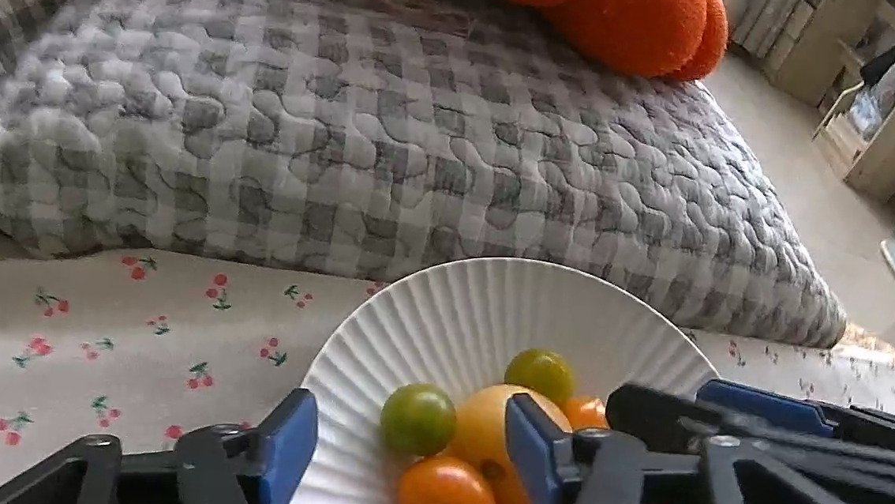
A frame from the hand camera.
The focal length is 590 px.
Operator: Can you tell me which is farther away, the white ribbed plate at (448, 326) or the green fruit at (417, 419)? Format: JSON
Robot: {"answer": "white ribbed plate"}
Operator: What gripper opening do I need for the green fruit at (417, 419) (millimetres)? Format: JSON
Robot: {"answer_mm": 27}
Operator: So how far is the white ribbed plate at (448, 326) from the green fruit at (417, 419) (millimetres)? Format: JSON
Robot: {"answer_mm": 55}
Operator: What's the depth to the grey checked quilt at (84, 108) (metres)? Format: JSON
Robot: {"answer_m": 0.233}
